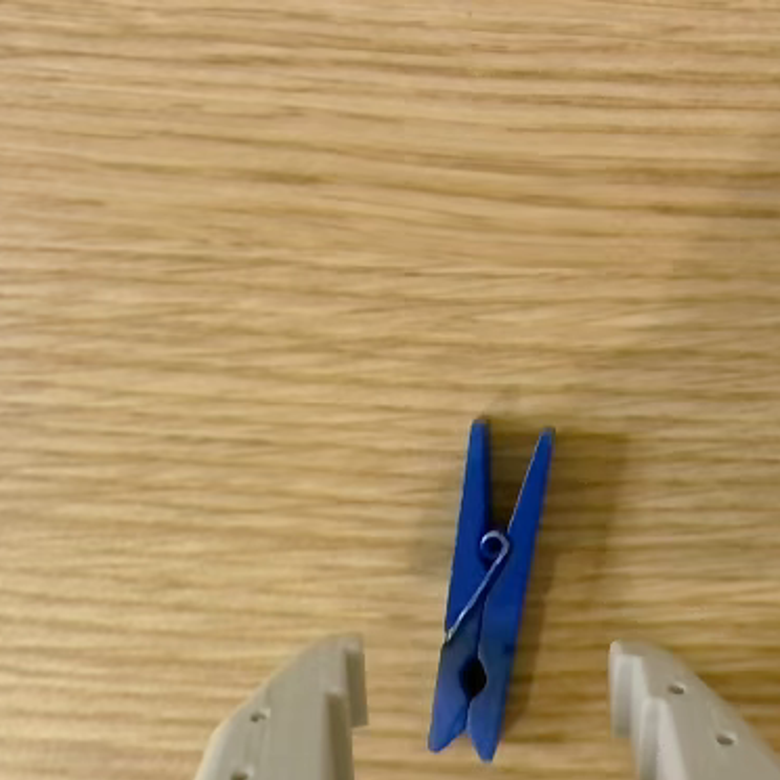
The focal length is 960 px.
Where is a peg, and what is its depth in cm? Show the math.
Location: (493, 594)
Edge pixels: (448, 585), (525, 596)
Span in pixels = √((525 - 448)² + (596 - 585)²) = 78 px
True span ≈ 1.0 cm
Depth = focal length · true span / span in pixels = 960 · 1.0 / 78 = 12.3 cm
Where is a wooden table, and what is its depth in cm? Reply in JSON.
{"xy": [116, 315], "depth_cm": 12.6}
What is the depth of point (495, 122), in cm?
11.9
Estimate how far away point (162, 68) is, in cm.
12.0
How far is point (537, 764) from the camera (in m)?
0.133
